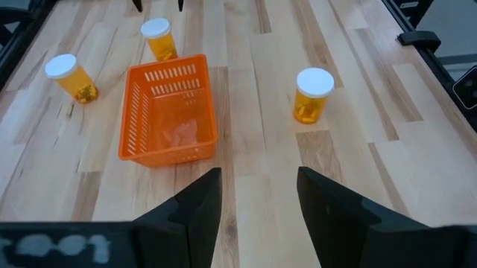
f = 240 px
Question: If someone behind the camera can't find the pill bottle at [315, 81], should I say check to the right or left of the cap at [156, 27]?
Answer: Right

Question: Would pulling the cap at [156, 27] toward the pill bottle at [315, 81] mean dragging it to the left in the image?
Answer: No

